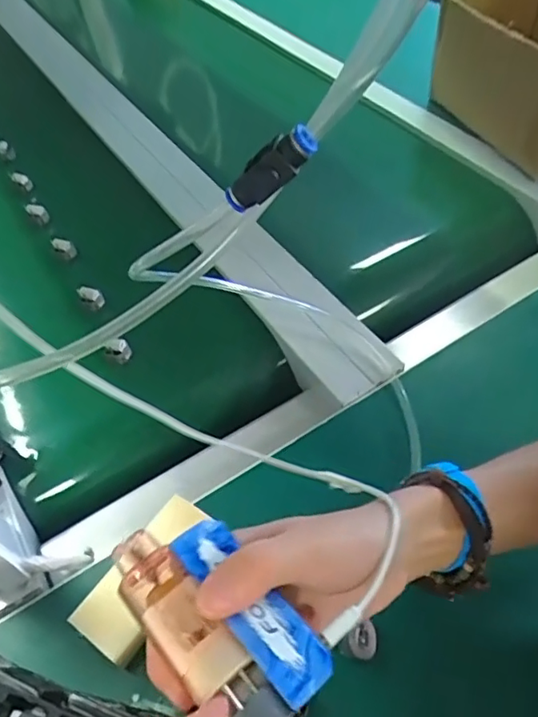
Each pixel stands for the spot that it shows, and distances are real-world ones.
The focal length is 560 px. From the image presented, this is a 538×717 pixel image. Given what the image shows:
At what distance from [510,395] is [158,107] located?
1652 mm

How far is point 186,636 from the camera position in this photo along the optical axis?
211 mm

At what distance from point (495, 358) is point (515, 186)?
0.857 ft

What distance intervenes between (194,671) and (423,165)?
0.74m

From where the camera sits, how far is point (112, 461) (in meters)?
0.62

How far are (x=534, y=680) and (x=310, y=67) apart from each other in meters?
0.93

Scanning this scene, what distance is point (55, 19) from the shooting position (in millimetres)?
2080

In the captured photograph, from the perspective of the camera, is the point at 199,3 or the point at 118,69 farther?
the point at 118,69

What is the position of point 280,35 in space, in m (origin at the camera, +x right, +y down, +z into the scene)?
(0.020, -0.566, 0.982)

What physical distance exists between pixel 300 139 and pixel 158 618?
7.99 inches

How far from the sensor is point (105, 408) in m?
0.61

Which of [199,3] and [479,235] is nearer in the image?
[479,235]

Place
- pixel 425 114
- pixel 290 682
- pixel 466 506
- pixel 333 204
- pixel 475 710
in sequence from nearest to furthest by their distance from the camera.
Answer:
pixel 290 682 → pixel 466 506 → pixel 475 710 → pixel 425 114 → pixel 333 204

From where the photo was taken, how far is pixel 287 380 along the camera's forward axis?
2.137ft

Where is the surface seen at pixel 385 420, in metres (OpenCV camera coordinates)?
(0.108, 0.057, 0.519)

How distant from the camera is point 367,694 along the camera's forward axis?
0.38 m

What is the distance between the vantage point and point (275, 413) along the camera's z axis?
1.880 ft

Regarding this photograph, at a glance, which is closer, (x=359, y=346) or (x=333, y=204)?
(x=359, y=346)

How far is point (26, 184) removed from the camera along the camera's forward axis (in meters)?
0.81

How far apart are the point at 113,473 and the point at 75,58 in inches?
31.67

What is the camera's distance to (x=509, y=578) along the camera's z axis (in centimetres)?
41.0

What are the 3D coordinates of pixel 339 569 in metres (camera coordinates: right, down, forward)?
(0.030, 0.088, 0.234)

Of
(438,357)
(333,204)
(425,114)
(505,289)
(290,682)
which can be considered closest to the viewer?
(290,682)
